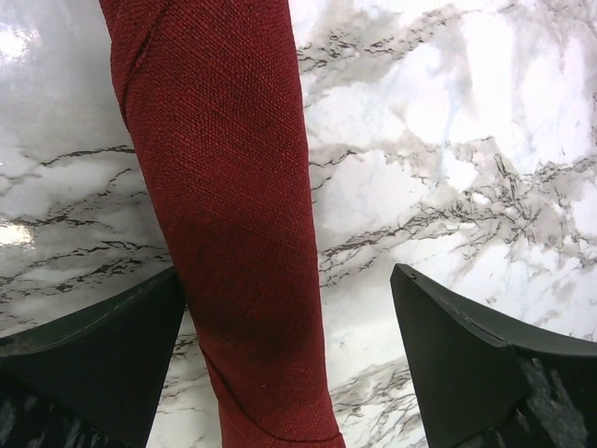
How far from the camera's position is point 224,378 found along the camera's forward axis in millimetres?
144

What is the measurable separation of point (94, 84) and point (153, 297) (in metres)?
0.072

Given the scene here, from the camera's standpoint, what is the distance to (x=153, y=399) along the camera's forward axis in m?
0.118

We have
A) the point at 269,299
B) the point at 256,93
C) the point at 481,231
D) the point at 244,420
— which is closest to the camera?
the point at 256,93

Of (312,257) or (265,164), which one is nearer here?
(265,164)

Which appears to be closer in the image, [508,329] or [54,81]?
[508,329]

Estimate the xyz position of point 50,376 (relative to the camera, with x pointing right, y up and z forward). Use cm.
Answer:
(-4.9, -3.0, 7.1)

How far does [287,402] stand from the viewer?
145mm

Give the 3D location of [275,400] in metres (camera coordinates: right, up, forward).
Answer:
(-0.010, -0.069, 0.144)

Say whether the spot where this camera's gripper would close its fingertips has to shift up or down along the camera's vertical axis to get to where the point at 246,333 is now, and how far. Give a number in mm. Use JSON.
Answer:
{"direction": "down", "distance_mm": 18}

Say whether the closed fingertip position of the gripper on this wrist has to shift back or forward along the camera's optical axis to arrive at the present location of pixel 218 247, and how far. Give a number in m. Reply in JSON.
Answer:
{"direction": "back", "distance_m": 0.036}

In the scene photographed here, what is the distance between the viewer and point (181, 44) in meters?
0.088

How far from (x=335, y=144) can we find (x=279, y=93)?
0.221 feet

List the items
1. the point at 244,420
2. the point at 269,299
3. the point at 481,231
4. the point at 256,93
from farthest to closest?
the point at 481,231 → the point at 244,420 → the point at 269,299 → the point at 256,93

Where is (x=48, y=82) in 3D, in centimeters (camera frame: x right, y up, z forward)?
(-7.8, 4.4, 11.2)

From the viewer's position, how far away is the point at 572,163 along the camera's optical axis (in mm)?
265

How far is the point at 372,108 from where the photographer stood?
17.0cm

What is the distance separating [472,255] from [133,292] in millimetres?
213

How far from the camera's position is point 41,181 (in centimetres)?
12.0

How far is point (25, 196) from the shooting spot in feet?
0.392

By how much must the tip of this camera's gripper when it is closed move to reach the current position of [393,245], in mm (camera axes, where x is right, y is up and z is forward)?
(58, 9, 57)

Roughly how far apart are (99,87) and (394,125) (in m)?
0.127

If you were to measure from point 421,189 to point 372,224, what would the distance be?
0.116ft

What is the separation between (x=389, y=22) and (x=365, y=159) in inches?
2.36

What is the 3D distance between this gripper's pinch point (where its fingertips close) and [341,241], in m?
0.049

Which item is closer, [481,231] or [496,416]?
[496,416]

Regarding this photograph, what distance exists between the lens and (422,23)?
167mm
